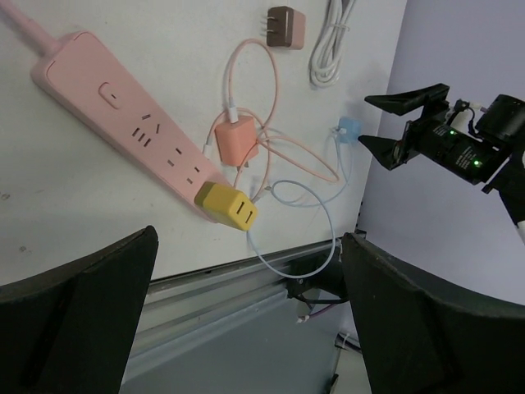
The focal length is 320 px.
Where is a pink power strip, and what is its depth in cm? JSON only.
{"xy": [77, 71], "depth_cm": 19.7}
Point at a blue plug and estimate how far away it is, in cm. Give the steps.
Pixel: (349, 129)
Edges: (349, 118), (349, 143)
Apparent size = 143 - 118 = 25 px
Actual size: about 4.3 cm
Depth = focal length * actual size / apparent size = 320 * 4.3 / 25 = 55.0 cm
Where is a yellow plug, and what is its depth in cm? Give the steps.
Pixel: (226, 204)
Edges: (198, 192), (254, 218)
Apparent size = sqrt((254 - 198)^2 + (218 - 192)^2) = 62 px
Actual size: about 5.8 cm
Depth = focal length * actual size / apparent size = 320 * 5.8 / 62 = 29.9 cm
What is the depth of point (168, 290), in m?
0.340
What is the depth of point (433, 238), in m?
0.763
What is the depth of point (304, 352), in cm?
70.6
